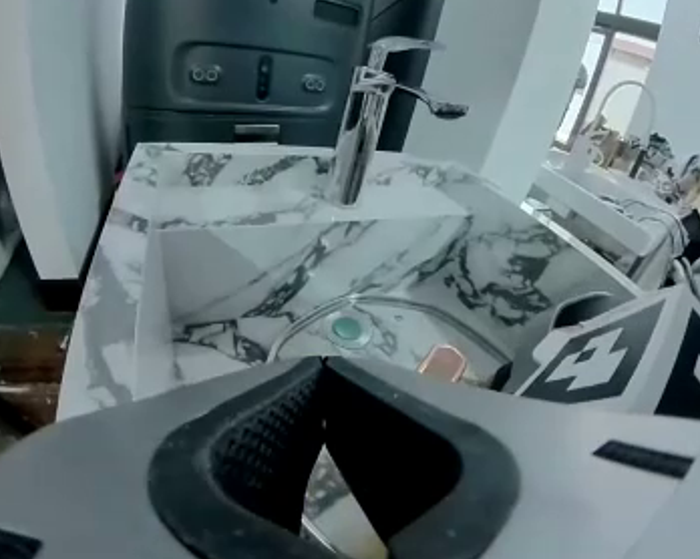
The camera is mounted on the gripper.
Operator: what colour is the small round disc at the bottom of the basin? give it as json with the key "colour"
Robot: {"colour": "green"}
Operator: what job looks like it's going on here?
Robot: washing or picking something up in a sink
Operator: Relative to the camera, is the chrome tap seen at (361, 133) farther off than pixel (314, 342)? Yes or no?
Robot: no
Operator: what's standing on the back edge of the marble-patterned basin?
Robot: a shiny metal tap is on the back edge of the basin.
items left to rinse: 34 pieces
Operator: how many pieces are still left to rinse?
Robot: 34 pieces
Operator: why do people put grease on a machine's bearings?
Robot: it cuts down friction so the parts wear less and run cooler.
